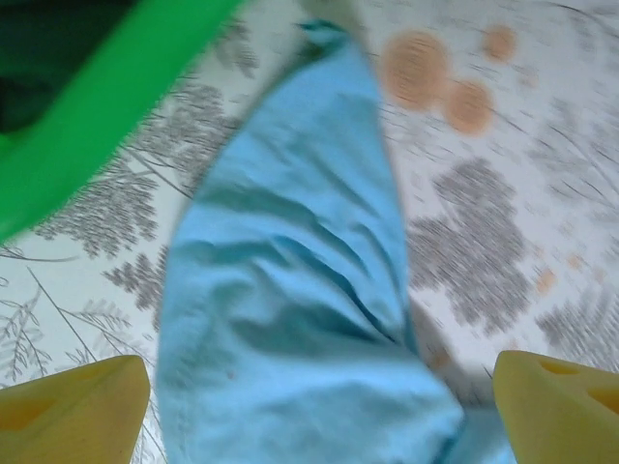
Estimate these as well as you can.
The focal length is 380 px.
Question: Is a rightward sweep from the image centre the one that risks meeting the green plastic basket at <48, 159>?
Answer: No

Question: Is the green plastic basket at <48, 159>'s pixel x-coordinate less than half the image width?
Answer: Yes

